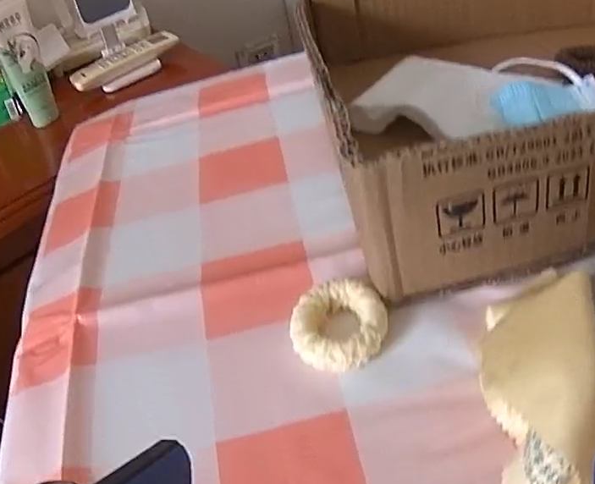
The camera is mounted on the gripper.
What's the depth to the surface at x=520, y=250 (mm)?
268 millimeters

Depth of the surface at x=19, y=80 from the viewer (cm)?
64.8 centimeters

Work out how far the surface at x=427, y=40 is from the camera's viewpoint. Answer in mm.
459 millimeters

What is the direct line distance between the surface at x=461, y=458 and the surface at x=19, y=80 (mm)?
631 millimeters

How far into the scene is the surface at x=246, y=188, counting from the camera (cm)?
38.4 centimeters

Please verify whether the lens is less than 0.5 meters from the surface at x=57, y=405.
Yes

